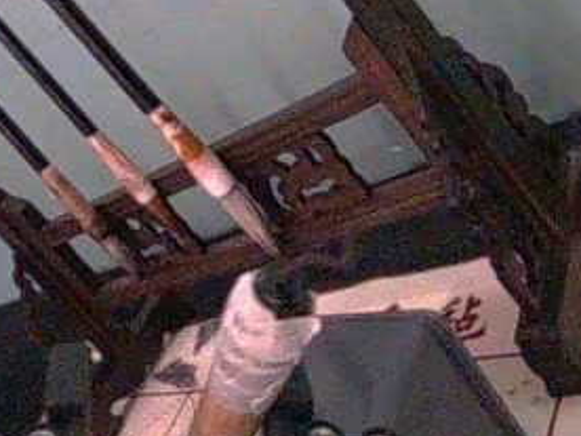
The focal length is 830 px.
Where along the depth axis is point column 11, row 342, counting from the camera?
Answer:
approx. 0.695 m
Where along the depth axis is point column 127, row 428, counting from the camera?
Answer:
approx. 0.449 m
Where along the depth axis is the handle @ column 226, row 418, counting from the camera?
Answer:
approx. 0.163 m
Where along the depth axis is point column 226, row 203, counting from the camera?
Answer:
approx. 0.336 m
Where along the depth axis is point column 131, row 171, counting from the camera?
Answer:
approx. 0.354 m
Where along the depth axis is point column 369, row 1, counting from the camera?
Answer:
approx. 0.265 m
